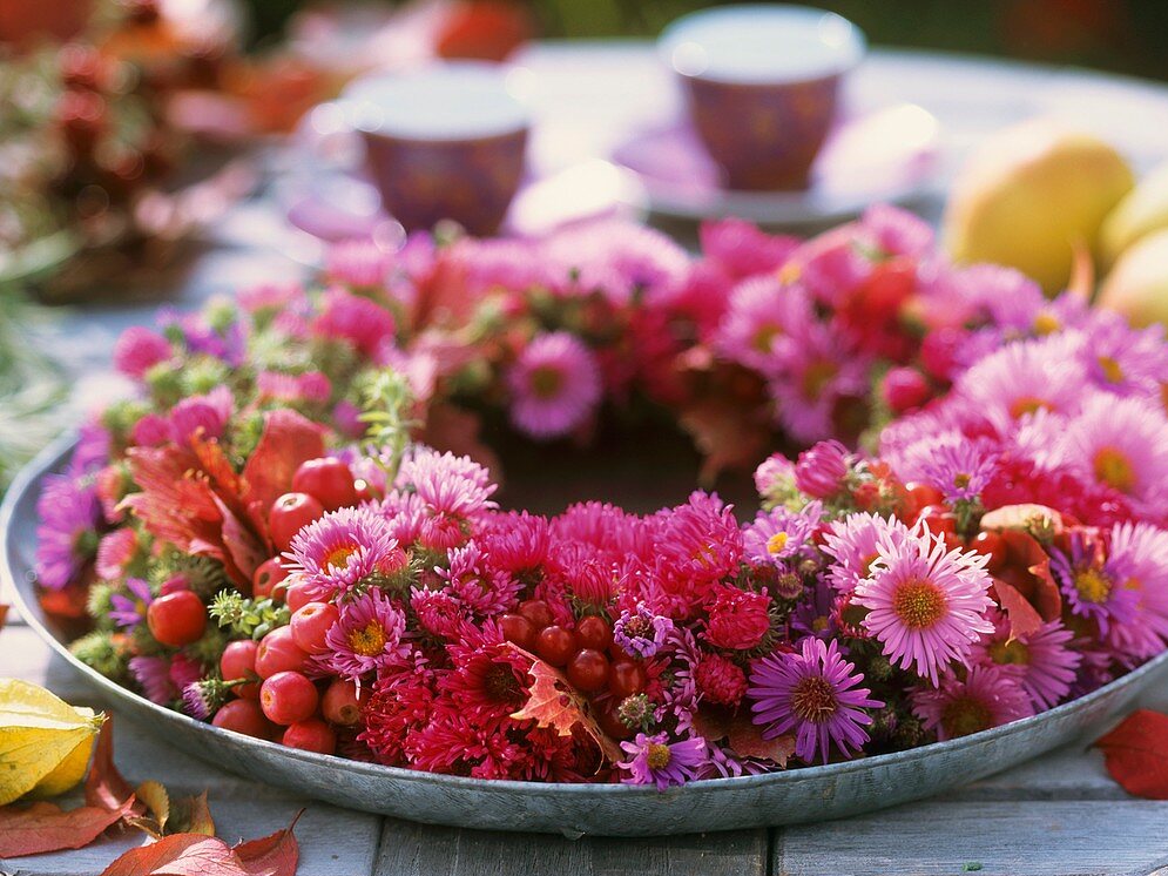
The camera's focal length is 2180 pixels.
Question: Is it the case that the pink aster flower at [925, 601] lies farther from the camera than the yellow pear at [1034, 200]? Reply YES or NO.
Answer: NO

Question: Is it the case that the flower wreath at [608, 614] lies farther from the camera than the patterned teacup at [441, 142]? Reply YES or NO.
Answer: NO

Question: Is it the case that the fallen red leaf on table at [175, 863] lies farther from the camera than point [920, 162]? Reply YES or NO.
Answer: NO

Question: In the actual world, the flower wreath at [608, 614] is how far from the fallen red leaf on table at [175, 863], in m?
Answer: ~0.133 meters

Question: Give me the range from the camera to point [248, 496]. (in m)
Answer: That's 0.636 meters.

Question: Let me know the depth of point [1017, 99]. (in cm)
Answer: Somewhere near 114.9 centimeters.

